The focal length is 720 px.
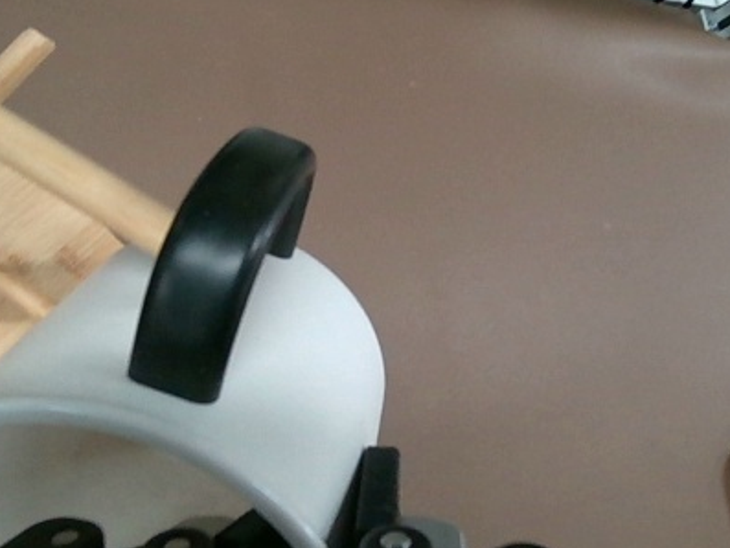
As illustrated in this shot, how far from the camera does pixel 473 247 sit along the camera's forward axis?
566 millimetres

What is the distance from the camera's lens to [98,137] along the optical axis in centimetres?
47.1

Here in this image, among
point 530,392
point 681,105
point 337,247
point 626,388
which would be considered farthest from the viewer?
point 681,105

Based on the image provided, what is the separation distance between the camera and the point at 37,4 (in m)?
0.47

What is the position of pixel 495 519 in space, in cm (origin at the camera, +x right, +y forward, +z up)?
(9.5, 52.3, -17.8)

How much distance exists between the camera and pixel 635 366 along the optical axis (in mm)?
605

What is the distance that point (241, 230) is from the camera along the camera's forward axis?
4.79 inches

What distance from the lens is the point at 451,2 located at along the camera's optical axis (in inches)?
24.07

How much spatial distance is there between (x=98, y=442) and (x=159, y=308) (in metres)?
0.10

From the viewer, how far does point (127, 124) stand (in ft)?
1.57

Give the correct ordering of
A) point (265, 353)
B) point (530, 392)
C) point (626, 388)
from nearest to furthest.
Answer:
point (265, 353) → point (530, 392) → point (626, 388)

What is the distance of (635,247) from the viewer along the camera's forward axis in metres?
0.63

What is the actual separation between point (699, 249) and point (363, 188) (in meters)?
0.35

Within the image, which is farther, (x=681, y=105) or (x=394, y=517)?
(x=681, y=105)

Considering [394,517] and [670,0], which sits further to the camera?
[670,0]

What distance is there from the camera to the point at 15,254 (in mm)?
429

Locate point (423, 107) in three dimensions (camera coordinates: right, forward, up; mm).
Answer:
(48, 577, 136)

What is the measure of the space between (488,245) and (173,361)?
0.47m

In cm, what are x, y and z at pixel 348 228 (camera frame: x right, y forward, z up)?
(-1.2, 52.7, 3.4)

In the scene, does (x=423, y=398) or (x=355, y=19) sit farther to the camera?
(x=355, y=19)

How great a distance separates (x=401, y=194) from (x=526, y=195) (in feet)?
0.39

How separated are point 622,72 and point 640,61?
1.20 inches

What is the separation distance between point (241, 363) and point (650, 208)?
1.935 ft
